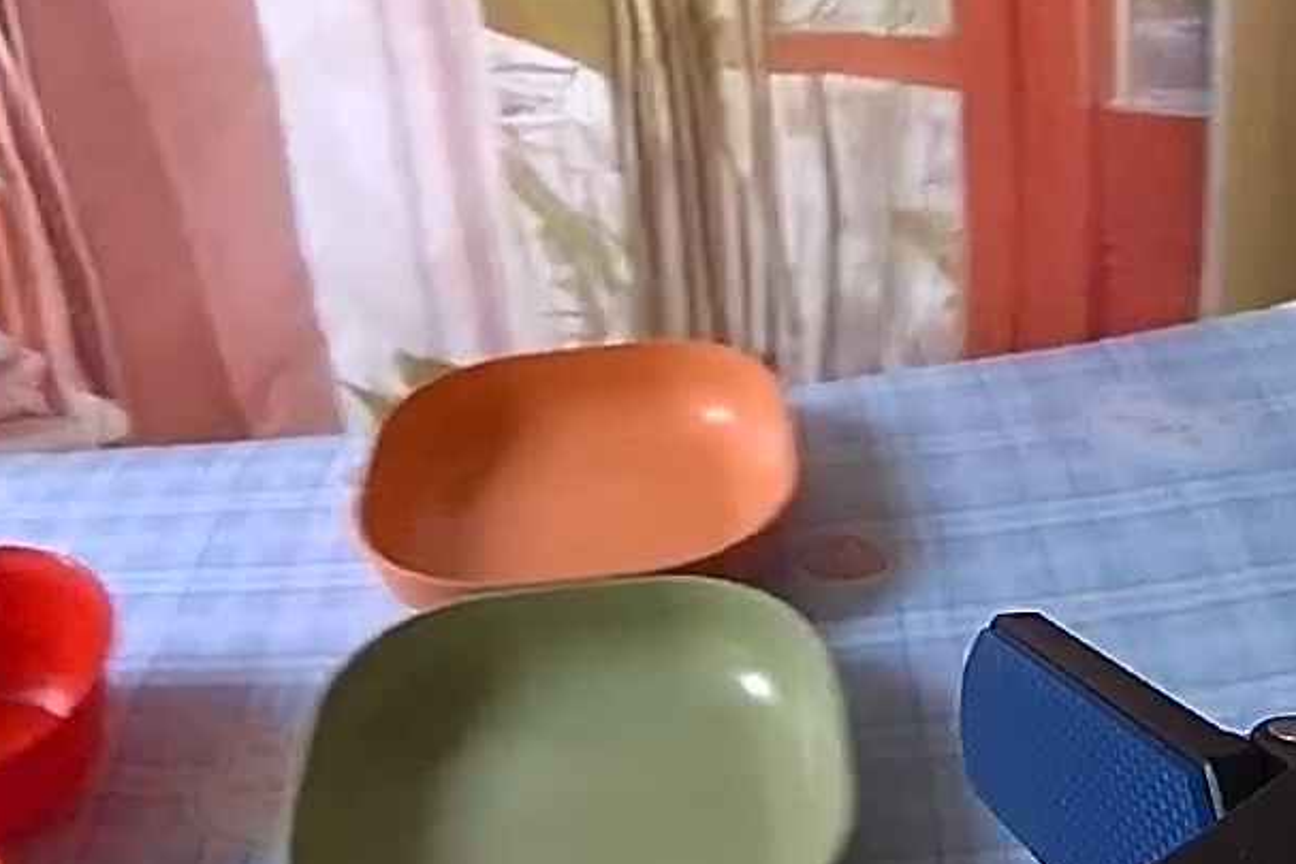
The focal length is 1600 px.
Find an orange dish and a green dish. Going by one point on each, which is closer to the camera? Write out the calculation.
Orange dish: pixel (579, 464), depth ≈ 59.1 cm
Green dish: pixel (575, 784), depth ≈ 43.9 cm
Comparison: 43.9 < 59.1
Answer: green dish
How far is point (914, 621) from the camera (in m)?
0.476
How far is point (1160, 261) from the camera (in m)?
0.621
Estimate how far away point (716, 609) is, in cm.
45.8
